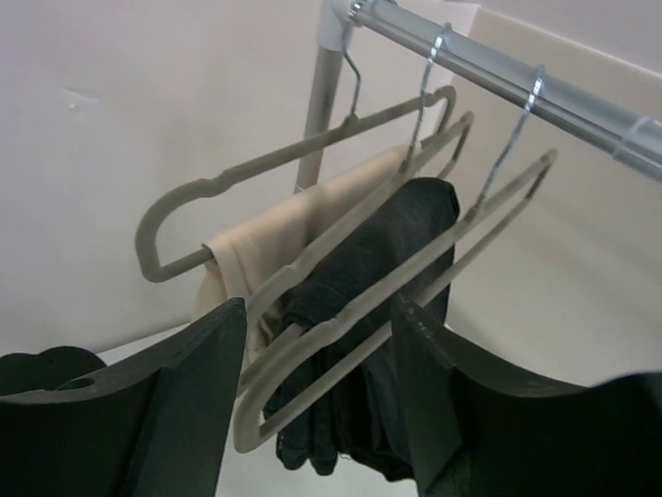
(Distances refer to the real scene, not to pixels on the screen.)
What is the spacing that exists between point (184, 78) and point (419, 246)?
359 millimetres

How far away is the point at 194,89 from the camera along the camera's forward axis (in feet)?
1.610

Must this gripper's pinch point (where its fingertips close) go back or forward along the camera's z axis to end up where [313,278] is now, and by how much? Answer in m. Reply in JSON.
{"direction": "forward", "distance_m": 0.097}

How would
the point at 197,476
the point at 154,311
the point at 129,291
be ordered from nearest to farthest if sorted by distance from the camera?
the point at 197,476 < the point at 129,291 < the point at 154,311

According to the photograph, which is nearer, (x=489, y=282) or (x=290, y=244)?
(x=290, y=244)

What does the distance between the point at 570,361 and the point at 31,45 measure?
0.839 m

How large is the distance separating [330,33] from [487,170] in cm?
51.4

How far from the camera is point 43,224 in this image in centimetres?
50.2

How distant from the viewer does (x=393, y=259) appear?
274 millimetres

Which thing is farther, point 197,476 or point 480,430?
point 197,476

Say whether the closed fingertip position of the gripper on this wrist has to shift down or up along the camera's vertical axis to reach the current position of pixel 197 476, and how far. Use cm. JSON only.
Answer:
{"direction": "down", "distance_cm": 3.3}

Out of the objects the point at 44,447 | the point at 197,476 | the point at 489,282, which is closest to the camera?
the point at 44,447

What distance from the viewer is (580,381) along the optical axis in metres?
0.675

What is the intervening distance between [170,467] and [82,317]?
65.8 cm

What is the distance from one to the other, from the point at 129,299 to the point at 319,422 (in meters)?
0.461

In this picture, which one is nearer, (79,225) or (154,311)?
(79,225)

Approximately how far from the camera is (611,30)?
51.8 centimetres

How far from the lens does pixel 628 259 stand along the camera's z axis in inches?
22.05

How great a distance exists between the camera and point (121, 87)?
44.7 centimetres

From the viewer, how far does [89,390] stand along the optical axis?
0.222ft

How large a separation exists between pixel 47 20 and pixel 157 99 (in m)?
0.122

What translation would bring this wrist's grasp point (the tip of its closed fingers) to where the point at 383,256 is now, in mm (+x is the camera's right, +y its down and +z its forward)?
(38, -16, 119)

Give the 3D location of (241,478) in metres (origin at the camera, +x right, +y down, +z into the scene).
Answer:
(-0.132, 0.327, 0.583)

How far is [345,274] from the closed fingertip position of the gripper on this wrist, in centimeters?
10.1

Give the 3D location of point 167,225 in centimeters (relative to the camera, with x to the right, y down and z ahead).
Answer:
(-24.5, -3.9, 60.0)

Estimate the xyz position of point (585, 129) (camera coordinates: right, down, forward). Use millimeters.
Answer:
(113, -54, 181)

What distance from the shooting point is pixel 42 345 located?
24.51 inches
